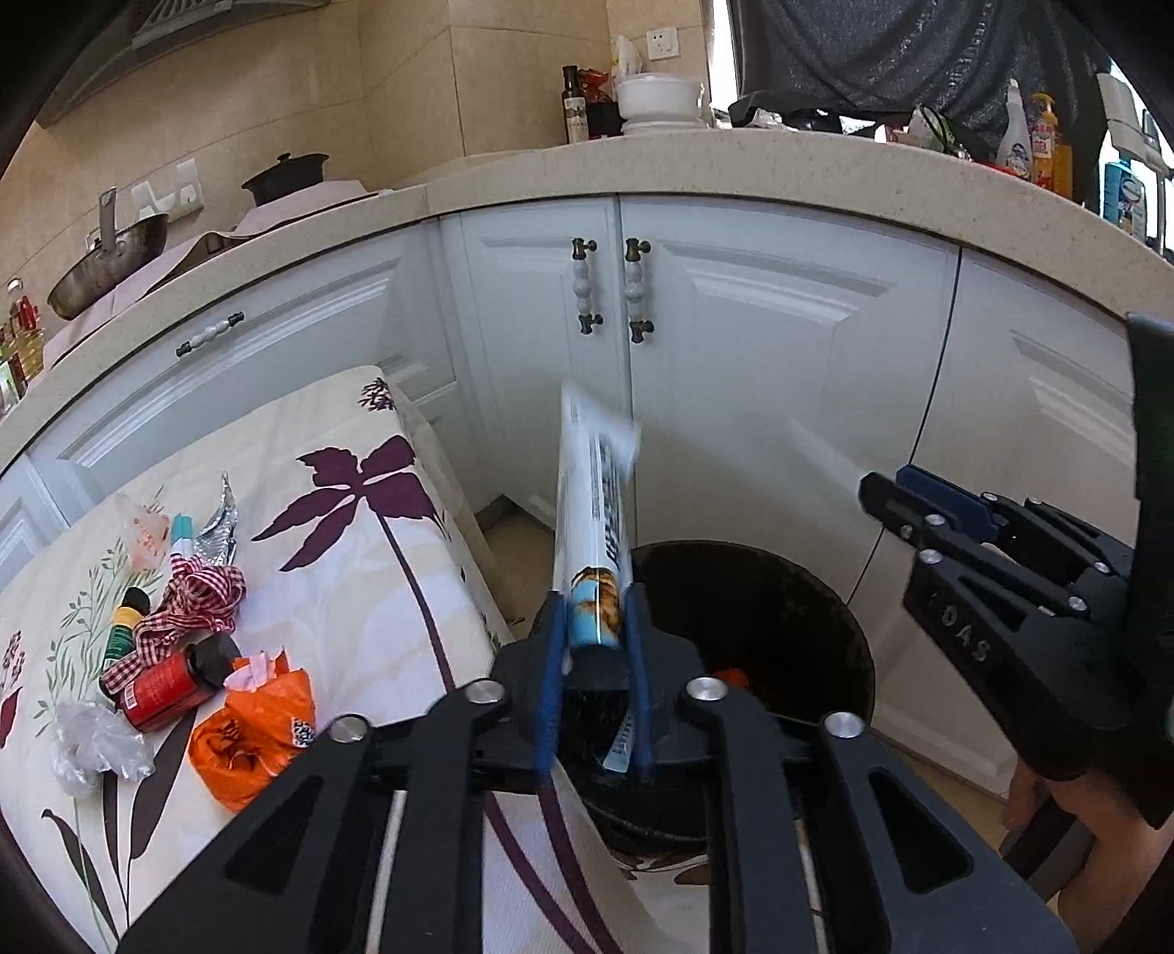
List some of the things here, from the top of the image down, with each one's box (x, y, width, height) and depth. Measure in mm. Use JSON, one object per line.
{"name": "black pot", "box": [241, 153, 88, 53], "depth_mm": 561}
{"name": "black trash bin", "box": [566, 541, 309, 312], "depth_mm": 402}

